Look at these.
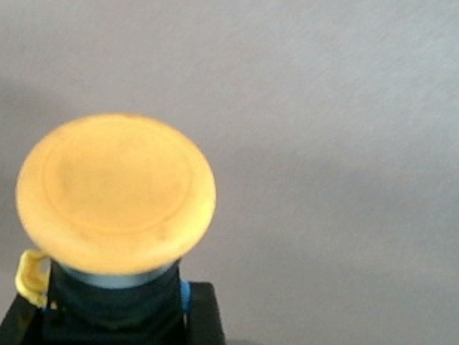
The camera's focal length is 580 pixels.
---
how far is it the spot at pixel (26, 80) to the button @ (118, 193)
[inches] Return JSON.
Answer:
{"estimate_in": 5.6}
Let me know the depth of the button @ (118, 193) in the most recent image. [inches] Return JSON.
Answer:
{"estimate_in": 4.4}
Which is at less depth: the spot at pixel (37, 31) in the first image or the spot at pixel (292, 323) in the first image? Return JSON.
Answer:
{"estimate": "spot at pixel (37, 31) in the first image"}
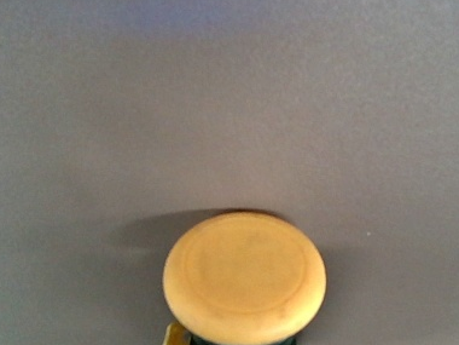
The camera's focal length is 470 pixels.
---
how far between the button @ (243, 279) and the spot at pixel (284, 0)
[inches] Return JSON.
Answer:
{"estimate_in": 2.4}
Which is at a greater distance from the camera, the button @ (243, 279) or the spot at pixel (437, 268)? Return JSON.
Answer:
{"estimate": "spot at pixel (437, 268)"}
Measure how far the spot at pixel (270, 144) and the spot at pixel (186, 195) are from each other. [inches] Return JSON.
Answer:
{"estimate_in": 1.0}
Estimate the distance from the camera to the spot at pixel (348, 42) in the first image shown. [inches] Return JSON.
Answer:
{"estimate_in": 9.8}
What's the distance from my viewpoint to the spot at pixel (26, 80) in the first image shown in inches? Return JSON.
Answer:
{"estimate_in": 9.1}
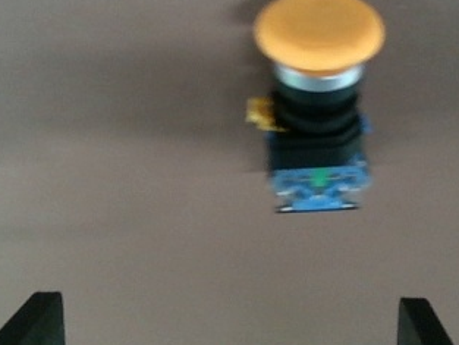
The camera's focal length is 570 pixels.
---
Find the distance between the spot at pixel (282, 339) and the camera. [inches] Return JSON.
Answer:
{"estimate_in": 13.3}
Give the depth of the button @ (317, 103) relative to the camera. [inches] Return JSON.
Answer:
{"estimate_in": 7.2}
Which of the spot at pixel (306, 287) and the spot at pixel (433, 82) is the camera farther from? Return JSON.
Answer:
{"estimate": "spot at pixel (306, 287)"}
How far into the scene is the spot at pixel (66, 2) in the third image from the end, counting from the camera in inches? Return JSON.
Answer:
{"estimate_in": 8.9}
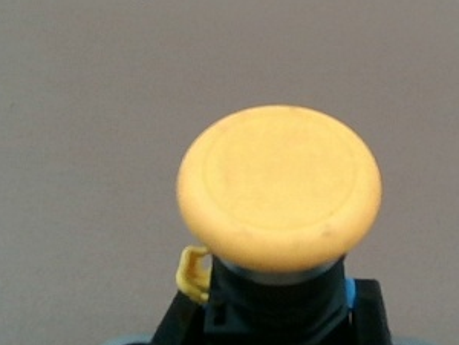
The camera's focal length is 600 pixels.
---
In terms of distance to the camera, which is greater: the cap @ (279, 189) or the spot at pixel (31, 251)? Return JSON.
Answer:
{"estimate": "spot at pixel (31, 251)"}
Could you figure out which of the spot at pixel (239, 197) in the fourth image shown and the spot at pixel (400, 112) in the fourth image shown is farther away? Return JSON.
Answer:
{"estimate": "spot at pixel (400, 112) in the fourth image shown"}
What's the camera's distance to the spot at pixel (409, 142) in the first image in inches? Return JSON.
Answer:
{"estimate_in": 10.4}
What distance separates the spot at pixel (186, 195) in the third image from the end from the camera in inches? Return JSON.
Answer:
{"estimate_in": 4.8}
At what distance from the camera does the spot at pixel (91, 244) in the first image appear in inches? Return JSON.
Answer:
{"estimate_in": 4.1}
